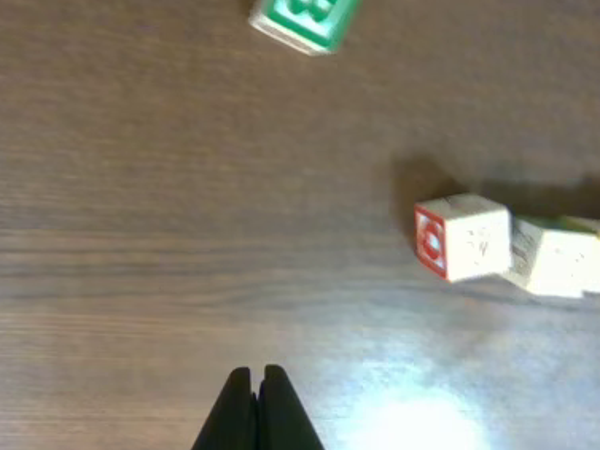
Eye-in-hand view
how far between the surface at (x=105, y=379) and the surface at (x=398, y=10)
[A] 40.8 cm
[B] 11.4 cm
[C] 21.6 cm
[C] 21.6 cm
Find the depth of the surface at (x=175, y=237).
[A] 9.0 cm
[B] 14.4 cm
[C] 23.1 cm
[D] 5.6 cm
[C] 23.1 cm
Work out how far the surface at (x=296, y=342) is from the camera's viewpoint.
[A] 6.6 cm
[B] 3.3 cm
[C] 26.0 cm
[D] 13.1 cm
[C] 26.0 cm
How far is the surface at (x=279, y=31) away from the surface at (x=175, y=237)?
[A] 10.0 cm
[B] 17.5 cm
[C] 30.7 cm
[A] 10.0 cm
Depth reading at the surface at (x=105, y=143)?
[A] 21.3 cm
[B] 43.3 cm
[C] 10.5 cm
[A] 21.3 cm
